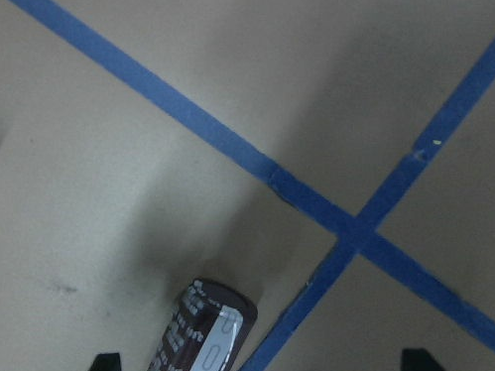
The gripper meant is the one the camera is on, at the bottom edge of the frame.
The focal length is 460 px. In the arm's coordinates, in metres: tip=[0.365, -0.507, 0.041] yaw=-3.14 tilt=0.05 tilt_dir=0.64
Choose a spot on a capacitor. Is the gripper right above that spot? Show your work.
Capacitor: at (213, 318)
Going straight down, the gripper lands at: (255, 331)
Gap right in the picture ≈ -0.016 m
Gap up in the picture ≈ 0.008 m
Picture right, in the arm's axes = (cos(yaw), sin(yaw)) = (cos(-3.14), sin(-3.14)) = (-1.000, -0.002)
Picture up, in the arm's axes = (-sin(yaw), cos(yaw)) = (0.002, -1.000)
Move = gap right × picture right + gap up × picture up = -0.016 × (-1.000, -0.002) + 0.008 × (0.002, -1.000) = (0.016, -0.008) m
Target = tip + move = (0.365, -0.507) + (0.016, -0.008) = (0.381, -0.515) m
Length of the move = √(0.016² + (-0.008)²) = 0.018 m
Lined up (within 0.02 m)? 0.018 < 0.02, so yes
